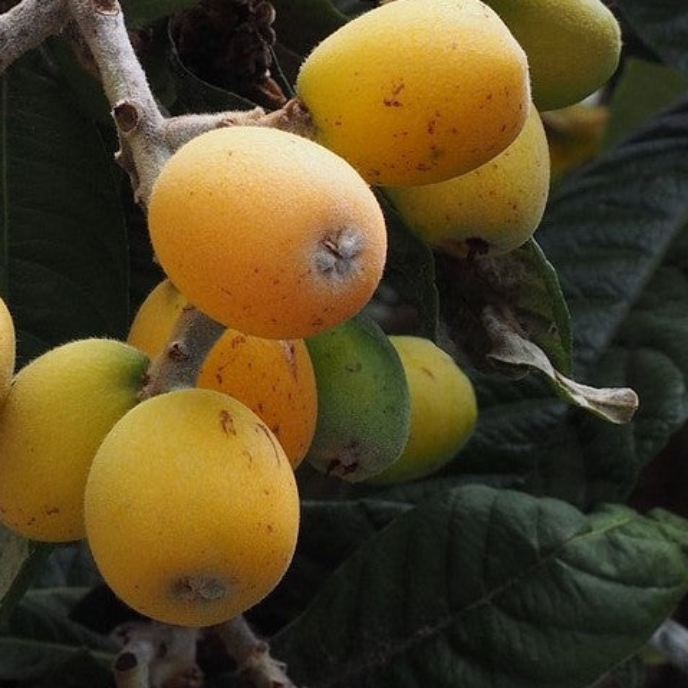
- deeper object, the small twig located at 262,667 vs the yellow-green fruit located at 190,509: The small twig
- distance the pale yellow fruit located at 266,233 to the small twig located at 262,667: 17.6 centimeters
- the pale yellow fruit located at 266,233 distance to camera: 39.1 centimeters
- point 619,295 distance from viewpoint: 65.3 centimeters
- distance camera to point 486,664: 57.7 centimeters
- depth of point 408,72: 41.4 centimeters
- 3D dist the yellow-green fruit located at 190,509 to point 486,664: 19.9 centimeters
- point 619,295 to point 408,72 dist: 25.6 centimeters
